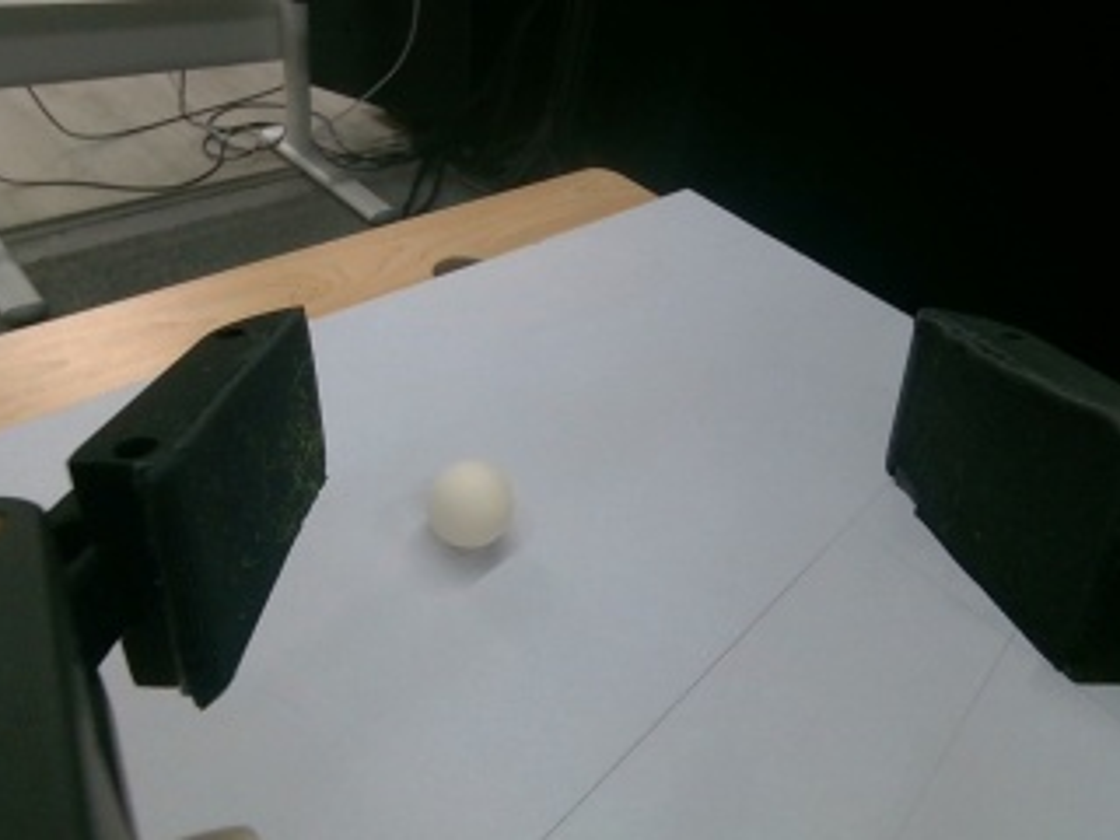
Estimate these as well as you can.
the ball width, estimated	1.5 in.
